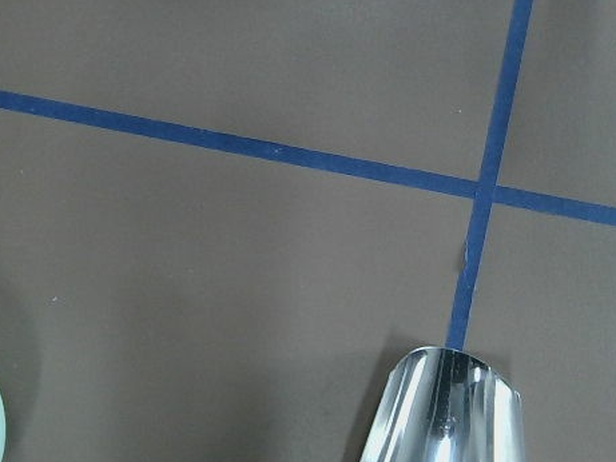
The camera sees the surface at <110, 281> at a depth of thirty-five centimetres.
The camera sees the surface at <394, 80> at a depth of thirty-four centimetres.
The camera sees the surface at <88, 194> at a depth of thirty-five centimetres.
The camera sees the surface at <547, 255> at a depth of thirty-four centimetres.
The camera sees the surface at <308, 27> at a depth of thirty-four centimetres.
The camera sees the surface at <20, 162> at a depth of thirty-five centimetres.
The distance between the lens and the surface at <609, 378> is thirty-four centimetres.
